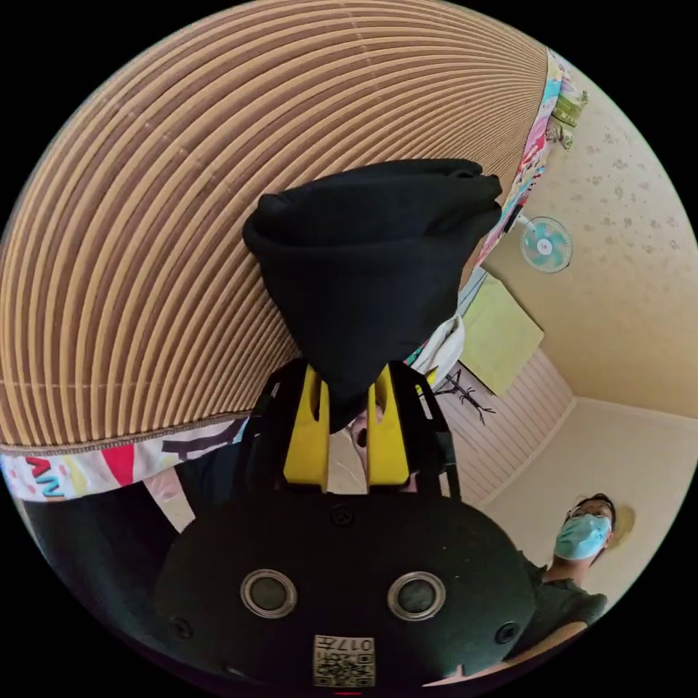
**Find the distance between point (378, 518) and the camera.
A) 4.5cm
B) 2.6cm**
A

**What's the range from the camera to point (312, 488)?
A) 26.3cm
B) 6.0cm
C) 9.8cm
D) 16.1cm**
B

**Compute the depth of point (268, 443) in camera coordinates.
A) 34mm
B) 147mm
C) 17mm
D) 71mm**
D

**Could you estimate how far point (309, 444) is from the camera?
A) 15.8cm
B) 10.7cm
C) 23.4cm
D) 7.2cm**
D

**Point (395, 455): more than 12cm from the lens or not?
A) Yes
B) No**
B

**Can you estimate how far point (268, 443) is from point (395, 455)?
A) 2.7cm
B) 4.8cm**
B

